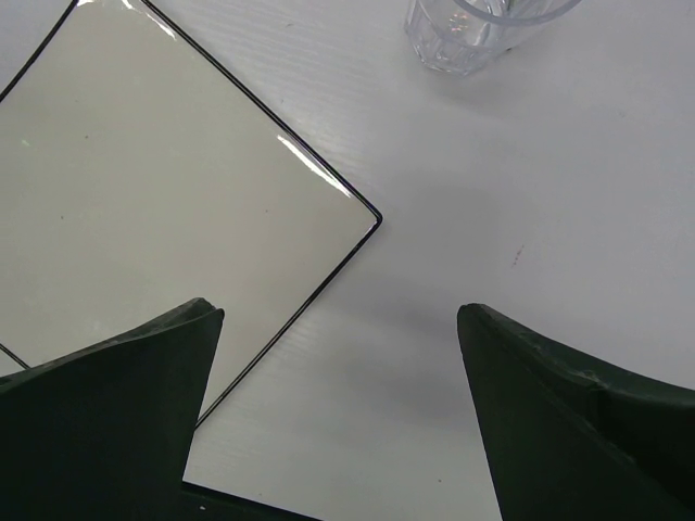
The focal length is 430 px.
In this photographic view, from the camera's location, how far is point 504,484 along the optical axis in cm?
10.9

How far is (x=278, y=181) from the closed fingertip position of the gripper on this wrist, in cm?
14.2

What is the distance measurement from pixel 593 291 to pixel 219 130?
0.26m

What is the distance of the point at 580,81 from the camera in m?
0.27

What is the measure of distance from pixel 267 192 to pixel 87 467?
21.0 centimetres

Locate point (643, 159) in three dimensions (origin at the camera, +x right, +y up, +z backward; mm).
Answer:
(196, 65, -277)

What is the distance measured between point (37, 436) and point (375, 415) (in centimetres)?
24.1

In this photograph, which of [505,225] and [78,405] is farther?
[505,225]

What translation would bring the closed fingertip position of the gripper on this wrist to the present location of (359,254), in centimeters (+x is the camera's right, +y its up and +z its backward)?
(1.2, 2.0, -12.4)

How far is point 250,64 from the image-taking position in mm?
263

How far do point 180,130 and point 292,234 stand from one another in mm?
95

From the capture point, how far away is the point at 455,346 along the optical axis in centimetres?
27.9

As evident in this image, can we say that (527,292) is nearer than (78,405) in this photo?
No

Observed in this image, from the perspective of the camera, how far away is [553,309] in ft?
0.92

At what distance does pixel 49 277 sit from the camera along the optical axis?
0.872 ft

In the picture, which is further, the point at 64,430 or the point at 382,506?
the point at 382,506

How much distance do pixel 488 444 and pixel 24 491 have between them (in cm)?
10.7

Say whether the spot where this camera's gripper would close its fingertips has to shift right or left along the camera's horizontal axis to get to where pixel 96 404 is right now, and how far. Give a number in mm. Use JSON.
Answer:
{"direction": "left", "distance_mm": 42}

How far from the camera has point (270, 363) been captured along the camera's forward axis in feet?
0.90

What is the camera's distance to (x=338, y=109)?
267mm

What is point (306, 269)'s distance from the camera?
27.2 cm

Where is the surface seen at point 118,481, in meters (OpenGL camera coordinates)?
(-0.045, -0.044, -0.083)

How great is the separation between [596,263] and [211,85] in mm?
274

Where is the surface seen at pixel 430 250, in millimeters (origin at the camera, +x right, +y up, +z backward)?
(55, 5, -275)

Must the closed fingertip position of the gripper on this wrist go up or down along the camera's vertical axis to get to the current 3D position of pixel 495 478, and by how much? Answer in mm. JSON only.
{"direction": "down", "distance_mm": 41}
